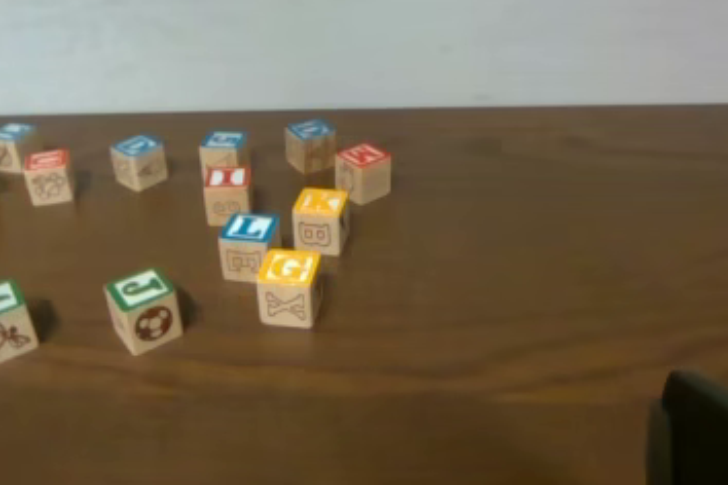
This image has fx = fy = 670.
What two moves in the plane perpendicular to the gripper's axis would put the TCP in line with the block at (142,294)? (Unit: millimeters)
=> Left: 83 millimeters; down: 116 millimeters.
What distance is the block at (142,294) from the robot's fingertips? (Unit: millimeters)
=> About 267 millimeters.
